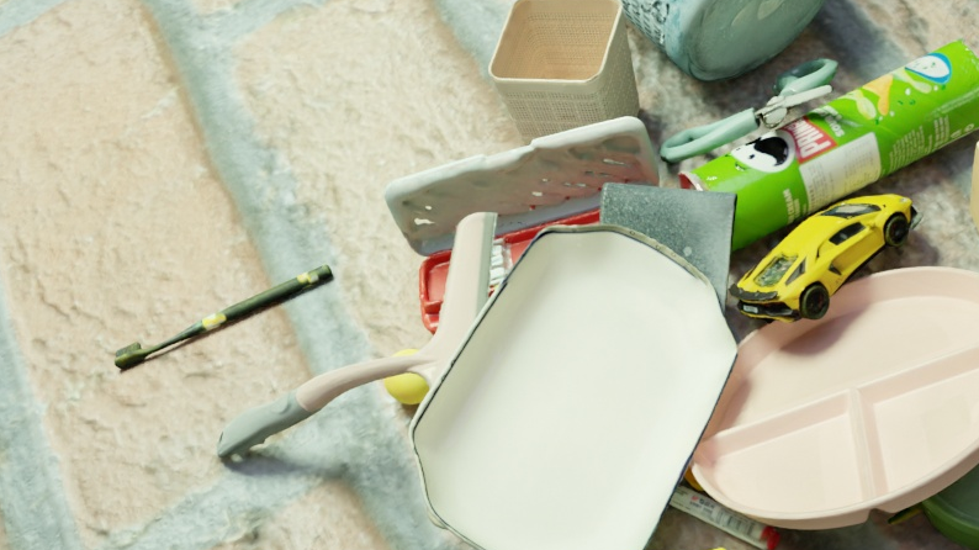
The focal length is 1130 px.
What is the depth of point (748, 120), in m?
0.85
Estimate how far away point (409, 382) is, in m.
0.81
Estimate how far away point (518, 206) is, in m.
0.79
